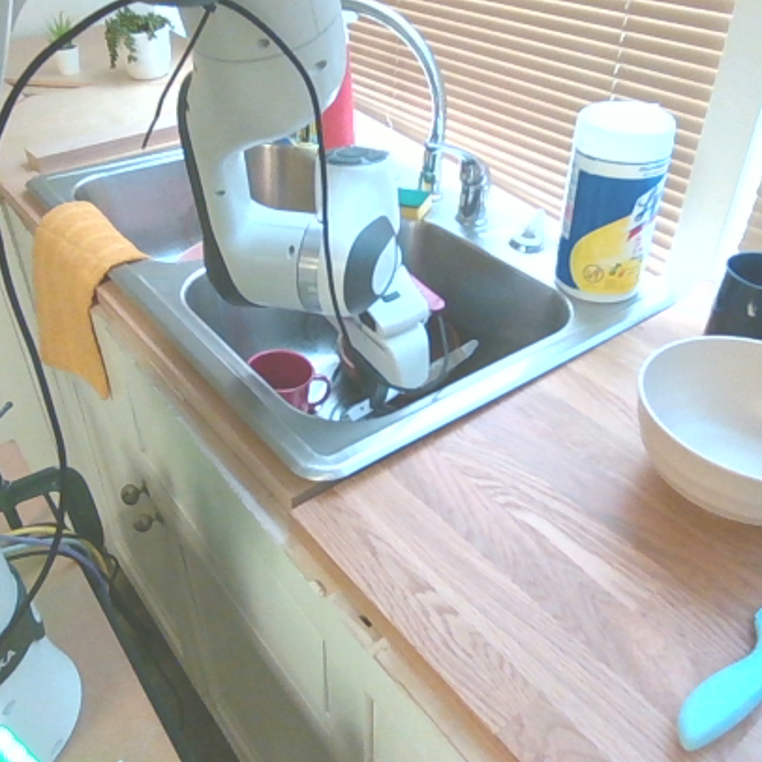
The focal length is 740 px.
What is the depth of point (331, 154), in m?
0.73
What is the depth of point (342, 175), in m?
0.71
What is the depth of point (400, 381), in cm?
80.8
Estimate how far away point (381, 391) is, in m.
0.92
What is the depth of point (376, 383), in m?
0.90
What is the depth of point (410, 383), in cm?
81.4
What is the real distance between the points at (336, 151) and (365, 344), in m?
0.23
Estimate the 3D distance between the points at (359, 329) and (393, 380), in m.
0.08
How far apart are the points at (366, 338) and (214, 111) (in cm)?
36.0
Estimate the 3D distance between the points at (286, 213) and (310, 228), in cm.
4.2
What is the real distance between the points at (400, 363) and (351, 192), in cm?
19.2
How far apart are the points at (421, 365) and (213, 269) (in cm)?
24.4
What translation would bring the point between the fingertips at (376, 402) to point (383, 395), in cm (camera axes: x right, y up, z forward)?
0.9, 1.1, -2.8
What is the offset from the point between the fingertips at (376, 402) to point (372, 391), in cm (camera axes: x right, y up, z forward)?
-0.5, 1.6, -3.8
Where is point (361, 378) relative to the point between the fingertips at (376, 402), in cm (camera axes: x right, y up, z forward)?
-1.9, 3.2, -2.1
